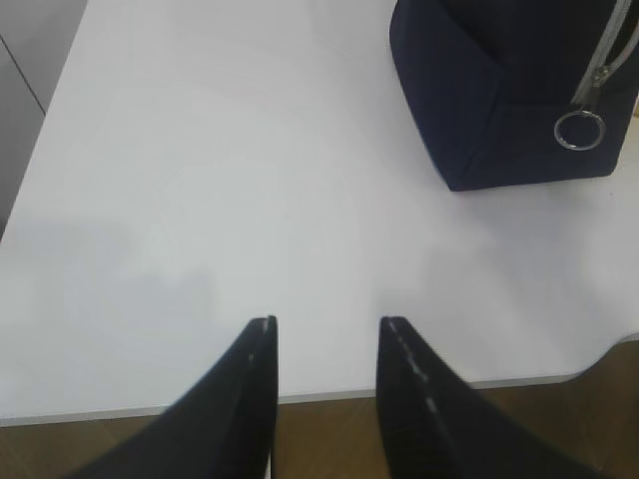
the bag at (520,89) depth from viewpoint: 32 centimeters
the zipper at (600,70) distance along gripper axis: 23 centimeters
gripper lateral delta to the bag at (520,89): 13 centimeters right
the zipper at (600,70) L/R of the fingertips: right
the bag at (520,89) vertical offset from gripper line, gripper frame: 4 centimeters up
